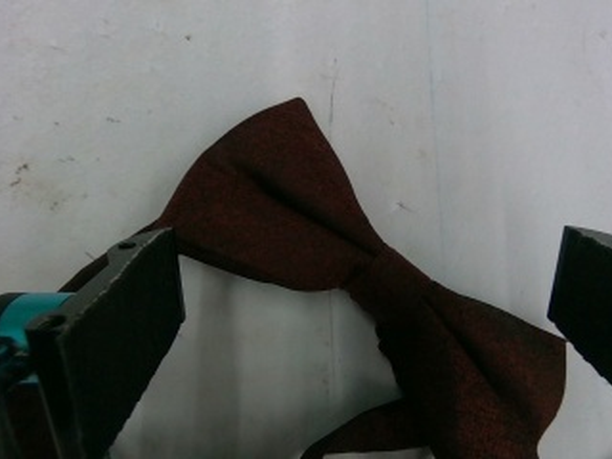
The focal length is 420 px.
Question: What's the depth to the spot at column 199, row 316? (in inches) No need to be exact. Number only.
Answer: 4

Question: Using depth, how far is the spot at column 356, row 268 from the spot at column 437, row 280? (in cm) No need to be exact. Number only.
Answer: 3

